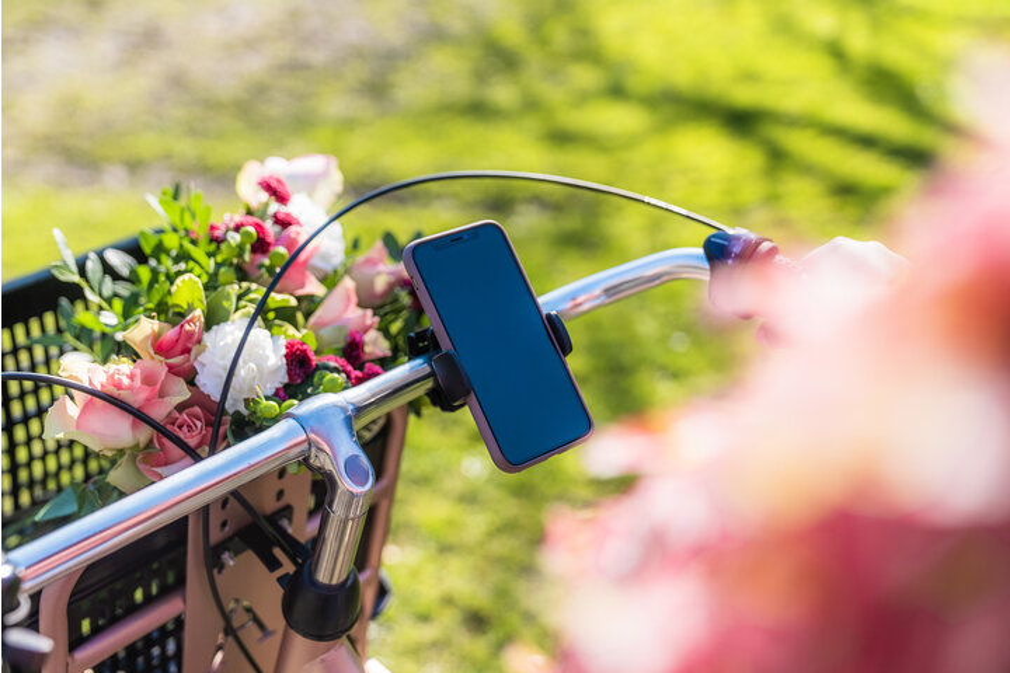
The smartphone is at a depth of 86.4 cm.
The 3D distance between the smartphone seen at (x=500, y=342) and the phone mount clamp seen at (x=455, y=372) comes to 3.6 cm.
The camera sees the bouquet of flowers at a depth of 93.5 cm.
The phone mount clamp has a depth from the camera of 84.3 cm.
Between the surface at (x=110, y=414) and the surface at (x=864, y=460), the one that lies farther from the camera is the surface at (x=110, y=414).
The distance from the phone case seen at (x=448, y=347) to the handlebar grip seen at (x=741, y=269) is 20.2 cm.
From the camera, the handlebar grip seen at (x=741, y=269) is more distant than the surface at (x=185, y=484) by 18.7 cm.
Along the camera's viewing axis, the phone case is 85.2 cm out.
